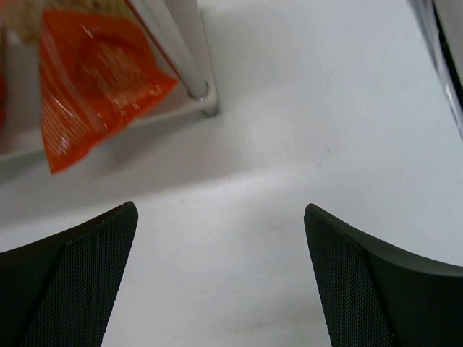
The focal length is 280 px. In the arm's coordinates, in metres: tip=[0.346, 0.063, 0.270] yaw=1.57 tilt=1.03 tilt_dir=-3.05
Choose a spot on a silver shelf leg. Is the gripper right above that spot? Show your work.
Silver shelf leg: at (184, 50)
Where the gripper would land: (254, 214)
Offset right in the image ≈ -0.054 m
Offset up in the image ≈ 0.154 m
Image right, in the arm's axes = (cos(yaw), sin(yaw)) = (cos(1.57), sin(1.57)) = (0.001, 1.000)
Image up, in the arm's axes = (-sin(yaw), cos(yaw)) = (-1.000, 0.001)
Move = offset right × image right + offset up × image up = -0.054 × (0.001, 1.000) + 0.154 × (-1.000, 0.001) = (-0.154, -0.054) m
New position = tip + move = (0.346, 0.063) + (-0.154, -0.054) = (0.192, 0.009) m
Length of the move = √((-0.154)² + (-0.054)²) = 0.163 m
Lined up (within 0.02 m)? 0.163 ≥ 0.02, so no
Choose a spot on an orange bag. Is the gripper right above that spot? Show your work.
Orange bag: at (87, 80)
Where the gripper would land: (254, 214)
Offset right in the image ≈ -0.185 m
Offset up in the image ≈ 0.152 m
Image right, in the arm's axes = (cos(yaw), sin(yaw)) = (cos(1.57), sin(1.57)) = (0.001, 1.000)
Image up, in the arm's axes = (-sin(yaw), cos(yaw)) = (-1.000, 0.001)
Move = offset right × image right + offset up × image up = -0.185 × (0.001, 1.000) + 0.152 × (-1.000, 0.001) = (-0.152, -0.185) m
New position = tip + move = (0.346, 0.063) + (-0.152, -0.185) = (0.194, -0.122) m
Length of the move = √((-0.152)² + (-0.185)²) = 0.239 m
Lined up (within 0.02 m)? 0.239 ≥ 0.02, so no
